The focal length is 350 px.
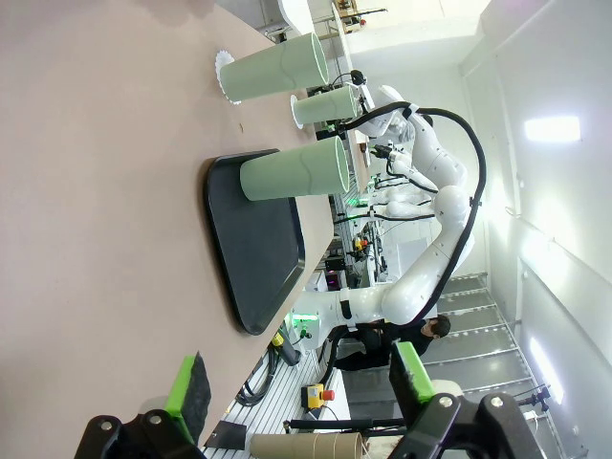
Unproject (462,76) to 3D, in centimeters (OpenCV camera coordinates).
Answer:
(240.8, -237.9, 453.8)

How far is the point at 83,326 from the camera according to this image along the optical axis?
8.97 inches

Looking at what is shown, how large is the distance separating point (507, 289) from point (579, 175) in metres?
2.55

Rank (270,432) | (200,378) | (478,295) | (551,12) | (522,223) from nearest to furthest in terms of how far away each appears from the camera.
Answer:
(200,378), (270,432), (551,12), (522,223), (478,295)

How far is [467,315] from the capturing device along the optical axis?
4.62m

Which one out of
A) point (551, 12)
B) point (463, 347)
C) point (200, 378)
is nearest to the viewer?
point (200, 378)

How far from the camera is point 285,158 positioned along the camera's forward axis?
19.74 inches

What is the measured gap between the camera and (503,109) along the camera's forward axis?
3.38m

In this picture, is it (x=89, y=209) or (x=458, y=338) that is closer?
(x=89, y=209)

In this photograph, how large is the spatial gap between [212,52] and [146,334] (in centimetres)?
42.6

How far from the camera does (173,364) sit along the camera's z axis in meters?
0.32

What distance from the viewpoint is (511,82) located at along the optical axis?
9.841 feet

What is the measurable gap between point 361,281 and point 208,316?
241.7cm

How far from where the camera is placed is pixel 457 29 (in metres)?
3.21

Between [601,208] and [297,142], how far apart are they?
7.966 feet

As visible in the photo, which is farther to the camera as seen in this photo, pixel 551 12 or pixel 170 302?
pixel 551 12

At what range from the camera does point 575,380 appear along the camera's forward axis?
7.501 ft

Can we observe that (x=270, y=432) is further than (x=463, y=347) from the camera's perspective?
No

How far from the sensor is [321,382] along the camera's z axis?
3.931ft

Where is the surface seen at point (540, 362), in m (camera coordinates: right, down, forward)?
(2.601, 1.429, 2.995)

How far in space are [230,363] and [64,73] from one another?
1.268 feet

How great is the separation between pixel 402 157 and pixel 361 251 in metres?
0.77

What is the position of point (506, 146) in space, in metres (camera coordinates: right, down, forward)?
(2.434, -1.040, 3.602)
